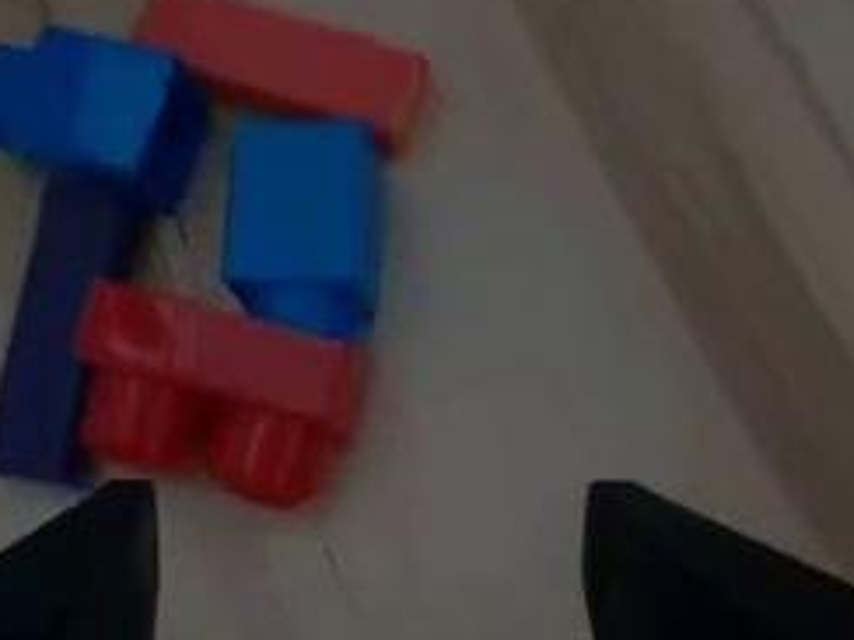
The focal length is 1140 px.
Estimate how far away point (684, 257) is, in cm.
26.7
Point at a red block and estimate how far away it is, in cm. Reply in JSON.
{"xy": [274, 61], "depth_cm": 28.8}
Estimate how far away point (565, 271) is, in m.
0.273
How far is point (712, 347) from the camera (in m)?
0.260
